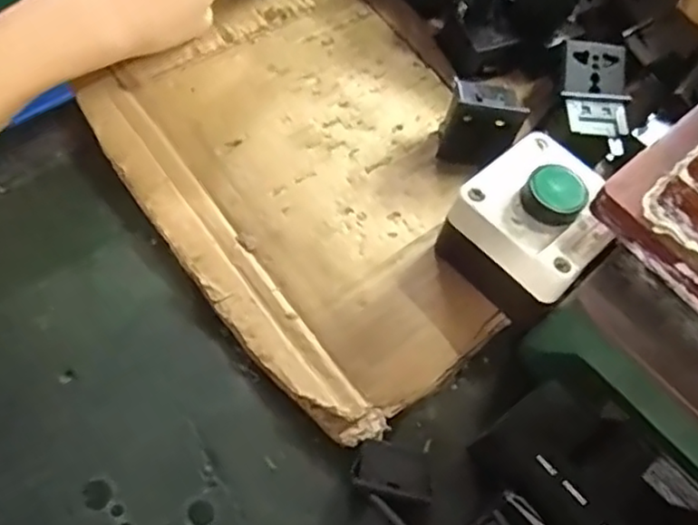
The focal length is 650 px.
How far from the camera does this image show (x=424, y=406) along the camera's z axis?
32.0 centimetres

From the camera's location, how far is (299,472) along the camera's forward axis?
29.4 centimetres

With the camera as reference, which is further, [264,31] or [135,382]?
[264,31]

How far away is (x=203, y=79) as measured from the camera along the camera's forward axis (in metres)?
0.381

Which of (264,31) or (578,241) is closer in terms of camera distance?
(578,241)

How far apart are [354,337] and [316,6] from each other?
0.226 metres

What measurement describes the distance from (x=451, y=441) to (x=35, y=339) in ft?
0.661

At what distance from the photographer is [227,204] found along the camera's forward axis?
34.9cm

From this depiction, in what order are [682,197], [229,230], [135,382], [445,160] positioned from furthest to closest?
[445,160], [229,230], [135,382], [682,197]

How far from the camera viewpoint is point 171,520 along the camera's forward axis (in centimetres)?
27.6

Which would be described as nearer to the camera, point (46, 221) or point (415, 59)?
point (46, 221)

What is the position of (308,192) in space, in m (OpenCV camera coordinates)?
(-0.022, -0.038, 0.358)

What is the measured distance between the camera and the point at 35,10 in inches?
12.32

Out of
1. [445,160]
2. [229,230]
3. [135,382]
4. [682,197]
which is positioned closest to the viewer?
[682,197]

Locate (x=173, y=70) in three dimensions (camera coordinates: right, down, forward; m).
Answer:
(-0.102, -0.111, 0.377)

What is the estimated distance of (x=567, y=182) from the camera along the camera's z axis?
0.312m

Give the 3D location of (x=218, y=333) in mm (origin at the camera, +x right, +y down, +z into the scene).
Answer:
(-65, 35, 323)

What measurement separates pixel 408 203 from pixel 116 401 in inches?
7.26

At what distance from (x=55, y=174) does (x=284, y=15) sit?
171 mm

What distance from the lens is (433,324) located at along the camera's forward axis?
13.09 inches

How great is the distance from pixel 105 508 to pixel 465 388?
175mm

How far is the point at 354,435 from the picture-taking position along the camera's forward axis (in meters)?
0.300

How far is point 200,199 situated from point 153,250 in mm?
37
